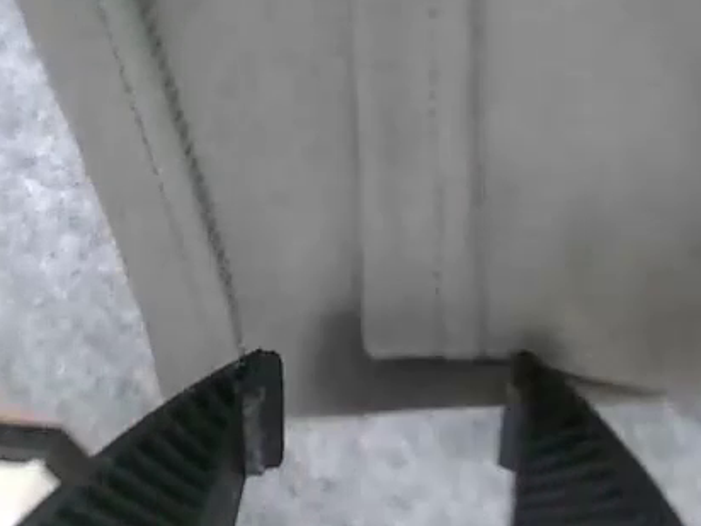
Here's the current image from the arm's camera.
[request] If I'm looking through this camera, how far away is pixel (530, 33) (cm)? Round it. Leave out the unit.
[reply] 11
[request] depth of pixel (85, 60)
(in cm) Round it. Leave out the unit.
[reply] 12
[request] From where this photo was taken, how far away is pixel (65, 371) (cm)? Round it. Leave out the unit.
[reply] 15
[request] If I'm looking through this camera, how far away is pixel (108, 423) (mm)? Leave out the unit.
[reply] 159
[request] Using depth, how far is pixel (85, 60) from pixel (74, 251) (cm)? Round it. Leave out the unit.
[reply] 4
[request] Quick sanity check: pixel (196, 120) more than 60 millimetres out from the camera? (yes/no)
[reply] Yes
